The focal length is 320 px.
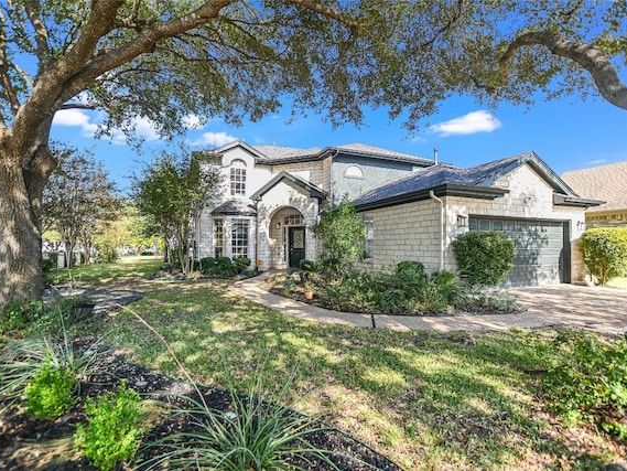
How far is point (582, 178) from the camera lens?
18878 millimetres

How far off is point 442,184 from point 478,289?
312 cm

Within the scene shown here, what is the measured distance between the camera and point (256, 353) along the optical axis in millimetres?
4514

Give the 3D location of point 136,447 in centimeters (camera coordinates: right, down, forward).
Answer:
(-121, 143, 215)

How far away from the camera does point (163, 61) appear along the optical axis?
8.88 meters

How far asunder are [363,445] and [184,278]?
1297 centimetres

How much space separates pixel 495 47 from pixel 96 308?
10.5m

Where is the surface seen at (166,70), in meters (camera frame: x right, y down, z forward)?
(-4.21, -4.73, 9.08)

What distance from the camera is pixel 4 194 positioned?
5726 millimetres

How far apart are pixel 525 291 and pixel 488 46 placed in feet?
24.2

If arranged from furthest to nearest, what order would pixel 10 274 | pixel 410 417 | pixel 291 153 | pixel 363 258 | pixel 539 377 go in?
pixel 291 153
pixel 363 258
pixel 10 274
pixel 539 377
pixel 410 417

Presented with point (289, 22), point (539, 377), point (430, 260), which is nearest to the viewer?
point (539, 377)

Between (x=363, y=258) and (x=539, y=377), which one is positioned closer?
(x=539, y=377)

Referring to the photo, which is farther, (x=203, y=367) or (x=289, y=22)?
(x=289, y=22)

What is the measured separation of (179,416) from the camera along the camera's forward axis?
270 cm

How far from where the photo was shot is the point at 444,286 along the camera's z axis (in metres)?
8.25

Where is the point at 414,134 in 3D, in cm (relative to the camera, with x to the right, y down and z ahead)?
(280, -281, 890)

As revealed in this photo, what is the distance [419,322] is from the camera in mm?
6403

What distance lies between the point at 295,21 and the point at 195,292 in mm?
7937

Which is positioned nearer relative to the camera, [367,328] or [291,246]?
[367,328]

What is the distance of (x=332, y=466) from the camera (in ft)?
6.88

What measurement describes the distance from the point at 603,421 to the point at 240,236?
52.2ft

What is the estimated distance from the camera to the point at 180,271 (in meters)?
15.6
